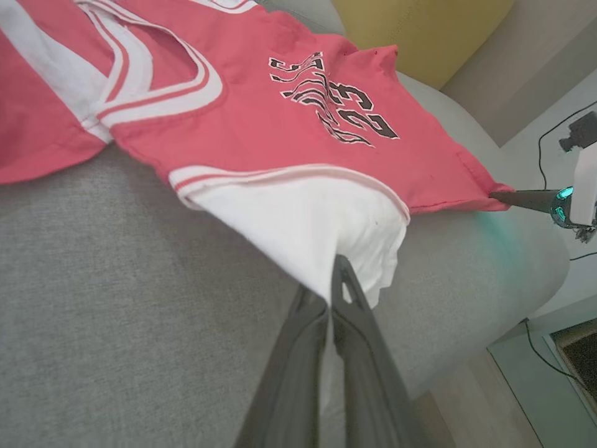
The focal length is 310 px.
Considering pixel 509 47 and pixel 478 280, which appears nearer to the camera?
pixel 478 280

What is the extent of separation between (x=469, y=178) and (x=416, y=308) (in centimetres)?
23.7

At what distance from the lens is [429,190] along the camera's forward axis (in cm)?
31.6

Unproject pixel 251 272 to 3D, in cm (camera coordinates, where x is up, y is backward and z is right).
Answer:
(-2.9, -18.7, -2.8)

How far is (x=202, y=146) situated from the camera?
196 millimetres

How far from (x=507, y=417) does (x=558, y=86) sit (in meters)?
0.888

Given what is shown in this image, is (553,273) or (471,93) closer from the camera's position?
(553,273)

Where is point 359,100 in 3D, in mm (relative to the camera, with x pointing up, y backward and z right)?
(157, -376, 77)

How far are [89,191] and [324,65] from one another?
11.26 inches

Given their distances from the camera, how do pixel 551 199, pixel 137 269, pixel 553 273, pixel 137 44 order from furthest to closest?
1. pixel 553 273
2. pixel 551 199
3. pixel 137 44
4. pixel 137 269

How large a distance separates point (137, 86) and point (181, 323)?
0.501 ft

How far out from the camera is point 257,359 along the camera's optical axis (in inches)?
6.83

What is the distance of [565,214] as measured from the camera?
0.313 m

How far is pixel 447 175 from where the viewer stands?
363 mm

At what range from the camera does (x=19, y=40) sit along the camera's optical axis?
182mm

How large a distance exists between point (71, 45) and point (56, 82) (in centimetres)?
4.0

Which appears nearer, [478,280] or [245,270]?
[245,270]

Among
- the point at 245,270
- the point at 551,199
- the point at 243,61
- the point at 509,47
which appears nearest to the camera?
the point at 245,270

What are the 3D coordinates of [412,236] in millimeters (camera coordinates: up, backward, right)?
(-12, -280, 108)

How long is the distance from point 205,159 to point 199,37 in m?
0.154

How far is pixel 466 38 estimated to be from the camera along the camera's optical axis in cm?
65.2

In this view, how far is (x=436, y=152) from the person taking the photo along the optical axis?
391 mm

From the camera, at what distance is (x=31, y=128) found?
162 millimetres
